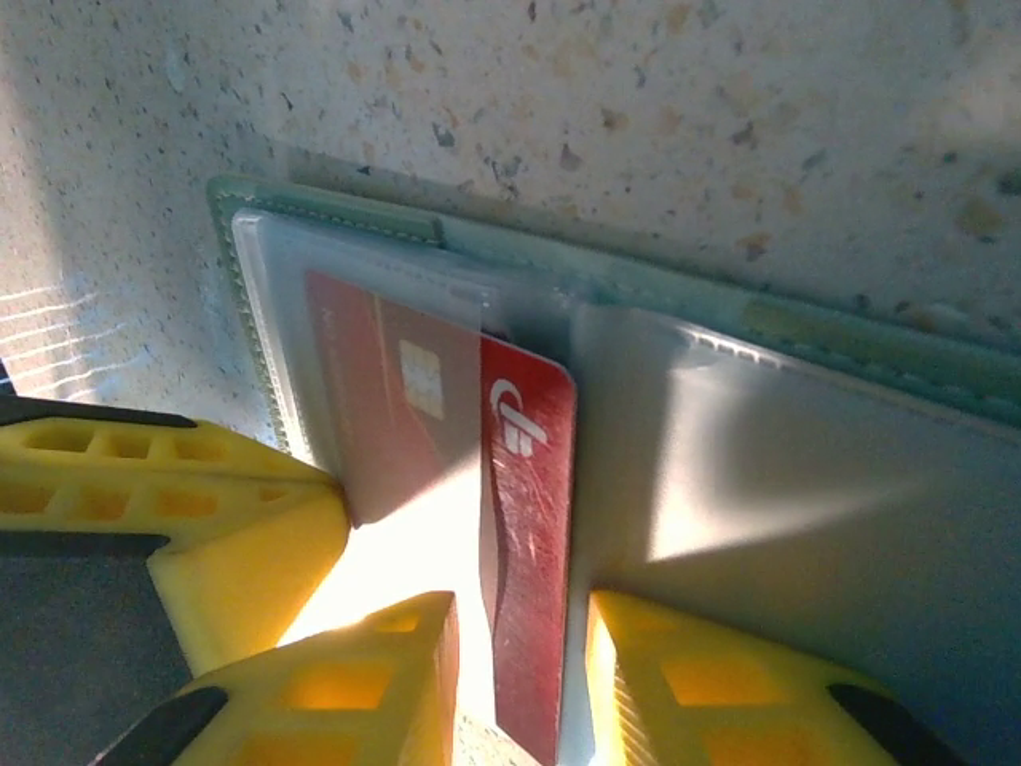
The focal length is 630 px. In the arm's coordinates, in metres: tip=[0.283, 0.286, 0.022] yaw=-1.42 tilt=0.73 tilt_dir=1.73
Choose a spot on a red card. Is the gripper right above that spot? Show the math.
Red card: at (527, 529)
Spot straight below the gripper: (538, 607)
Offset right in the picture: about -0.001 m
Offset up in the picture: about 0.014 m
Picture right, in the arm's axes = (cos(yaw), sin(yaw)) = (cos(-1.42), sin(-1.42)) = (0.150, -0.989)
Picture up, in the arm's axes = (-sin(yaw), cos(yaw)) = (0.989, 0.150)
Move = offset right * picture right + offset up * picture up = -0.001 * (0.150, -0.989) + 0.014 * (0.989, 0.150) = (0.014, 0.003) m
Goal = tip + move = (0.283, 0.286) + (0.014, 0.003) = (0.297, 0.289) m
Length of the move = sqrt(0.014^2 + 0.003^2) = 0.014 m
Lined up (within 0.02 m)? 0.014 < 0.02, so yes
